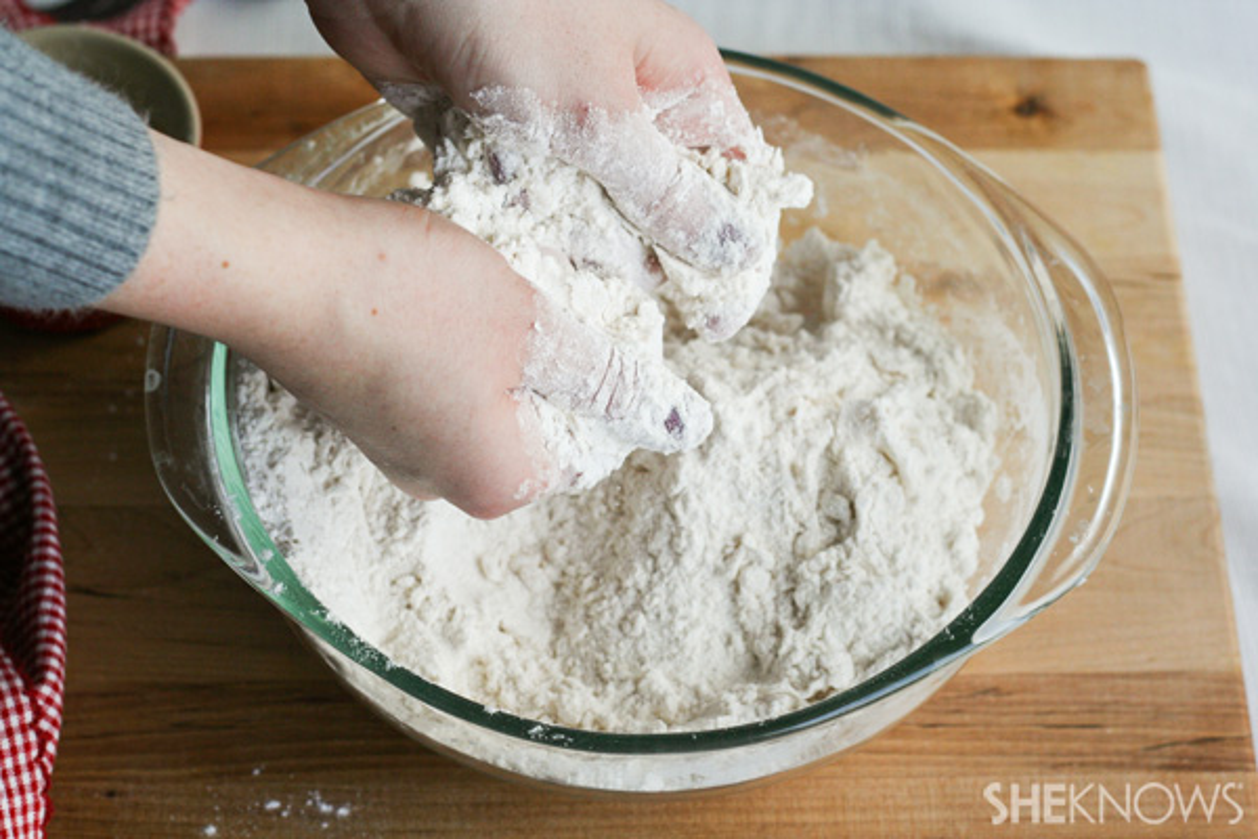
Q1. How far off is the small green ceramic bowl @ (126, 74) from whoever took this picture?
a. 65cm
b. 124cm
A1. a

